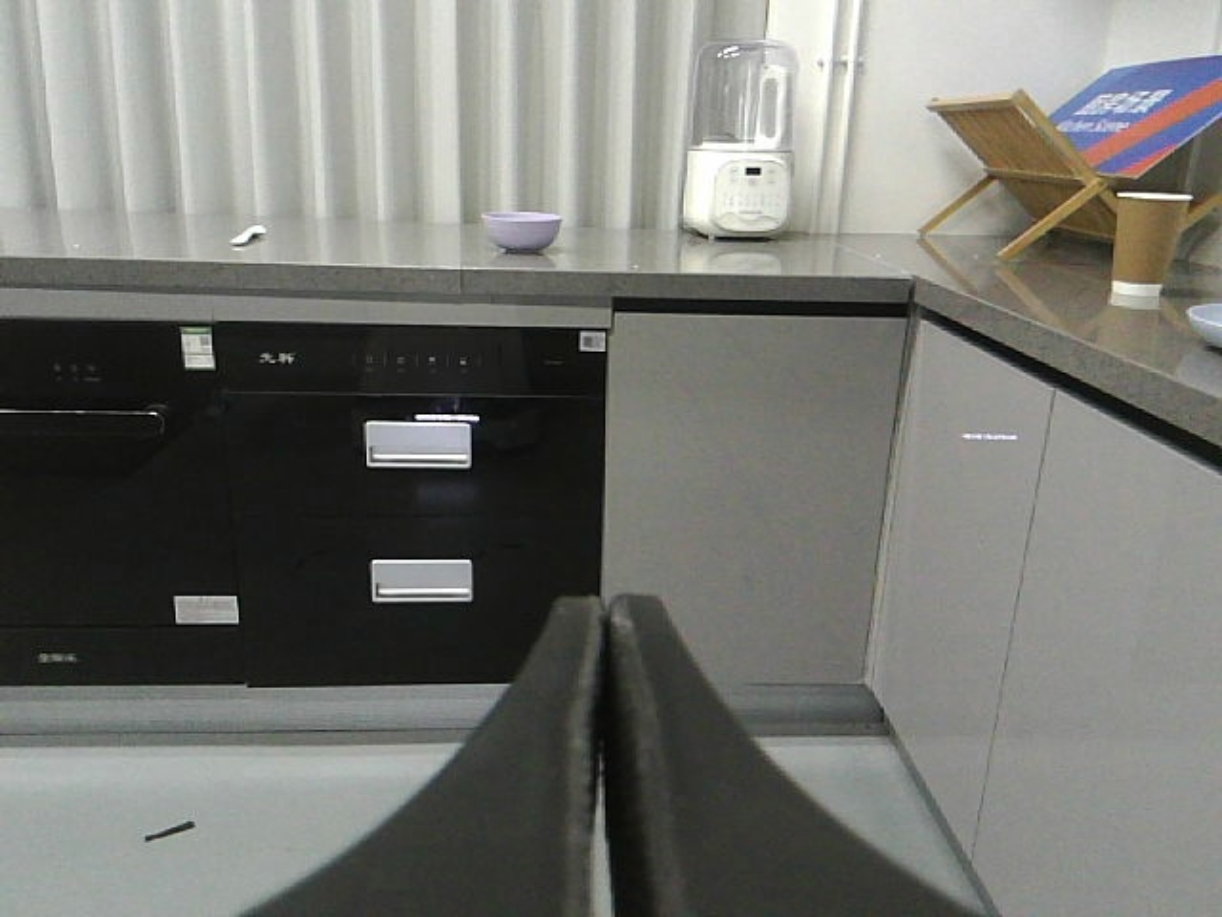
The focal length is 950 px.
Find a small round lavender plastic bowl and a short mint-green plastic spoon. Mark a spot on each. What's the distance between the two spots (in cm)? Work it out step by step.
Small round lavender plastic bowl: at (522, 230), depth ≈ 153.7 cm
Short mint-green plastic spoon: at (245, 234), depth ≈ 162.3 cm
Difference in the image plane ≈ 47.8 cm
Depth difference = 162.3 - 153.7 = 8.6 cm
Distance = √(difference in the image plane² + depth difference²) = √(47.8² + 8.6²) = 48.6 cm
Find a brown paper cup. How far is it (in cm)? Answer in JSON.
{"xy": [1150, 245], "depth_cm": 127.8}
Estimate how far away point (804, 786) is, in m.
1.586
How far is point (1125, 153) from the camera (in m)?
1.559
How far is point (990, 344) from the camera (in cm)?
128.3
